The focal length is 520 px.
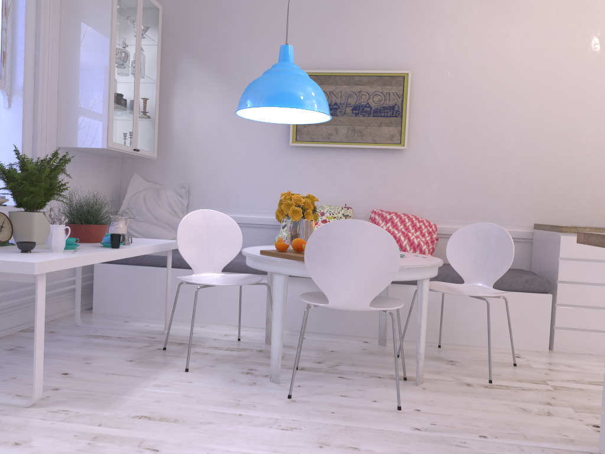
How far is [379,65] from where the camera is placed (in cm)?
433

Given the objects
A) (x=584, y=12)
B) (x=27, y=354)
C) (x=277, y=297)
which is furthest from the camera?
(x=584, y=12)

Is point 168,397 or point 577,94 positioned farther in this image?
point 577,94

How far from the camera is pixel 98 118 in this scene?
12.2ft

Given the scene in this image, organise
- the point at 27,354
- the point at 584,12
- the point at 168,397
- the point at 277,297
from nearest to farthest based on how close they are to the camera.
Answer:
the point at 168,397, the point at 277,297, the point at 27,354, the point at 584,12

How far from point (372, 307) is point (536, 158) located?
2.45m

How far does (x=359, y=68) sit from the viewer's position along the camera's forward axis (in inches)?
172

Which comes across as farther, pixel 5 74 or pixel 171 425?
pixel 5 74

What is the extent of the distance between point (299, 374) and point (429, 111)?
8.26ft

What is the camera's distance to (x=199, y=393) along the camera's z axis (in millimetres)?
2426

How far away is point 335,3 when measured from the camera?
172 inches

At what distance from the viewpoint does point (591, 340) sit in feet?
11.4

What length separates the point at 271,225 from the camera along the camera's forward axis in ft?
14.8

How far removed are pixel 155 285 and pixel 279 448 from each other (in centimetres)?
226

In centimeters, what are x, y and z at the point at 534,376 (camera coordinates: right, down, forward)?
(130, 84, 293)

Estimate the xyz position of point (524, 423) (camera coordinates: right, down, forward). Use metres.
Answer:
(0.96, 0.85, 2.26)

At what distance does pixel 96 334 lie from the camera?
3.38m

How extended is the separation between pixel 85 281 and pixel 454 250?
289 cm

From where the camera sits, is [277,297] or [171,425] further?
[277,297]

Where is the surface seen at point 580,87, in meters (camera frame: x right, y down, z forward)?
(2.17, -1.09, 4.09)

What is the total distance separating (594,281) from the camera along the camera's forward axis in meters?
3.47

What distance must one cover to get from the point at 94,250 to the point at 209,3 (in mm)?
2810

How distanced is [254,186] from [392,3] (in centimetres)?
189
